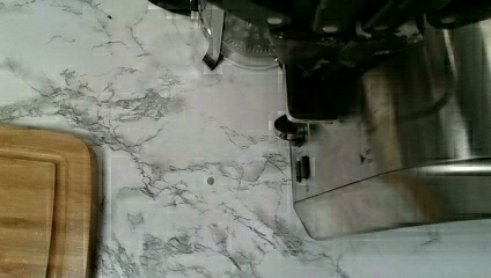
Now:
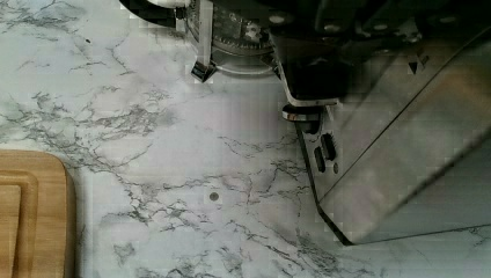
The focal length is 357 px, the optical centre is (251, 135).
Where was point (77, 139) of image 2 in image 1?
[99, 118]
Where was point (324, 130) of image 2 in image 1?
[305, 150]
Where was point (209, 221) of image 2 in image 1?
[204, 202]
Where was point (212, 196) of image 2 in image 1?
[209, 180]
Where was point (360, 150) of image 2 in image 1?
[324, 188]
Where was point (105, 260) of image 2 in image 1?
[121, 225]
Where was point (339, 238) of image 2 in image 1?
[306, 232]
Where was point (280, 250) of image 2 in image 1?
[259, 231]
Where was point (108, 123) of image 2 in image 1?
[126, 105]
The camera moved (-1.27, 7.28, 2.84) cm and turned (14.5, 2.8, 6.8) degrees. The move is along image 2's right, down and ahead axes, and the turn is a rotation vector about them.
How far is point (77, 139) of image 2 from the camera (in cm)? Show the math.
Same point in image 1: (99, 118)
Lens distortion: small
Corrected for the turn = (99, 118) rotated by (-14.5, -2.8, -6.8) degrees = (78, 230)
Disparity in y = 230 - 139 = 91 px
Pixels from centre = 230 - 135 = 95 px
Depth = (focal length * move down - pixels from centre * move ahead) / disparity = (357 * 7.28 - 95 * 2.84) / 91 = (2598.96 - 269.8) / 91 = 2329.16 / 91 = 25.6 cm
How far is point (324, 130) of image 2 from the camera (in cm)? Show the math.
Same point in image 1: (305, 150)
Lens distortion: small
Corrected for the turn = (305, 150) rotated by (-14.5, -2.8, -6.8) degrees = (296, 237)
Disparity in y = 237 - 130 = 107 px
Pixels from centre = 237 - 135 = 102 px
Depth = (focal length * move down - pixels from centre * move ahead) / disparity = (357 * 7.28 - 102 * 2.84) / 107 = (2598.96 - 289.68) / 107 = 2309.28 / 107 = 21.6 cm
